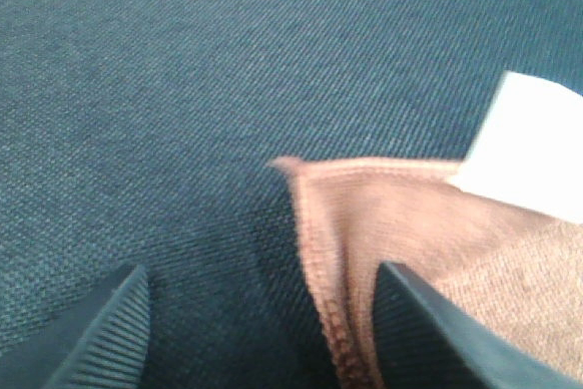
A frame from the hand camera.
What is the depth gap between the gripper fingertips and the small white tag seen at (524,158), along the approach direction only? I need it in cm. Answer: Roughly 4.1cm.
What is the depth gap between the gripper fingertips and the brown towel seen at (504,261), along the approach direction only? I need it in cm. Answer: Roughly 1.5cm.
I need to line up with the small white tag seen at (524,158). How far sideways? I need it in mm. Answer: 81mm right.
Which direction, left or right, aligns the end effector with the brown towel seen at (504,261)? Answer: Right.
